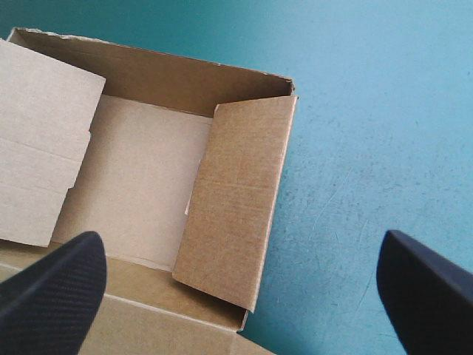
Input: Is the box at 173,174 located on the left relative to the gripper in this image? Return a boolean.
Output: true
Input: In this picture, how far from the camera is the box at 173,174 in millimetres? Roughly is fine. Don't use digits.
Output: four hundred nineteen millimetres
